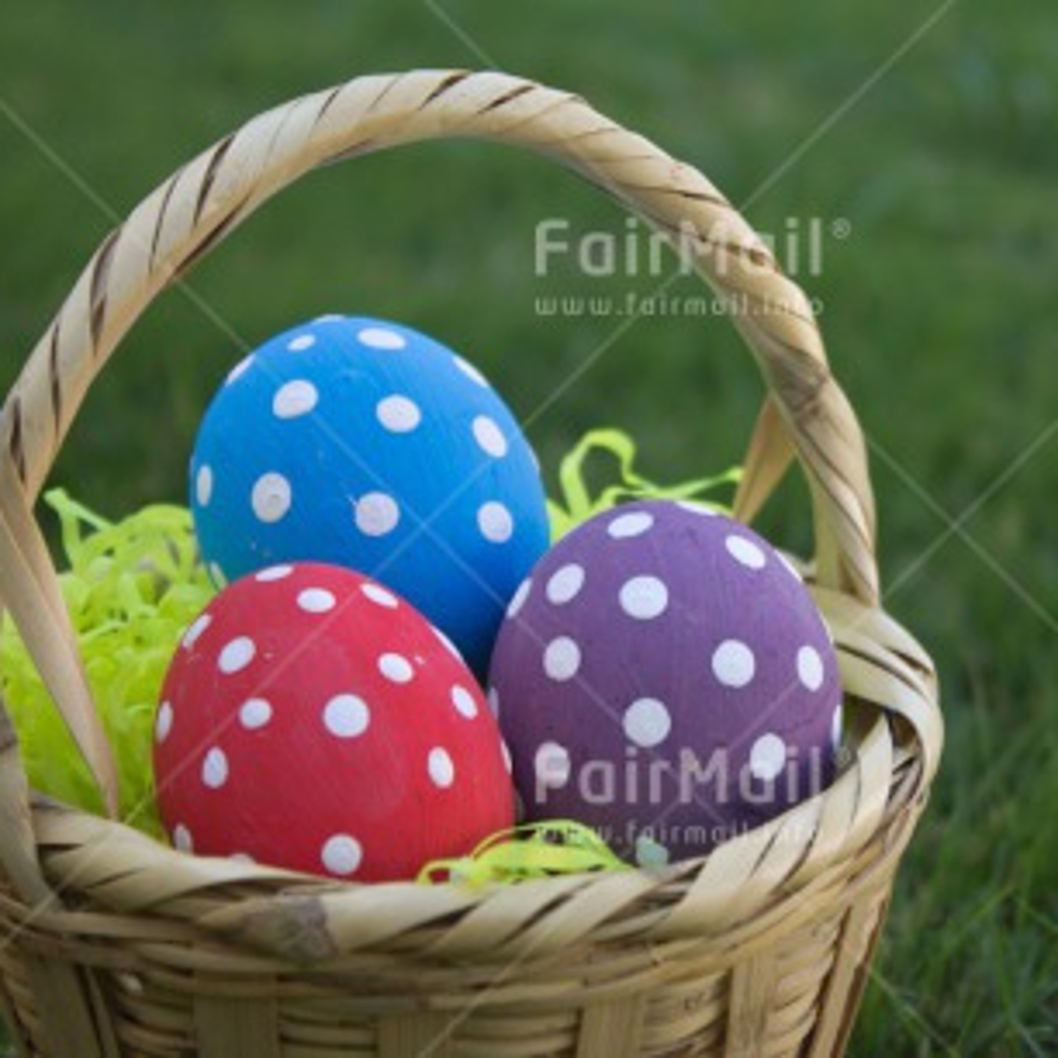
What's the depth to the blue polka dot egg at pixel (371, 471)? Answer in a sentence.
It's about 41.2 centimeters away.
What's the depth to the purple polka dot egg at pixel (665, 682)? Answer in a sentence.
It's about 38.6 centimeters away.
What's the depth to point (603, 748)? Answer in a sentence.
It's about 38.7 centimeters away.
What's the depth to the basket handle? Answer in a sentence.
It's about 36.1 centimeters away.
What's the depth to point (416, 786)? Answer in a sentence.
It's about 37.0 centimeters away.
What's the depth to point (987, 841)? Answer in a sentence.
It's about 48.5 centimeters away.
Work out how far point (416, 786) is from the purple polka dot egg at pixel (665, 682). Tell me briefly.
Looks like 3.7 centimeters.
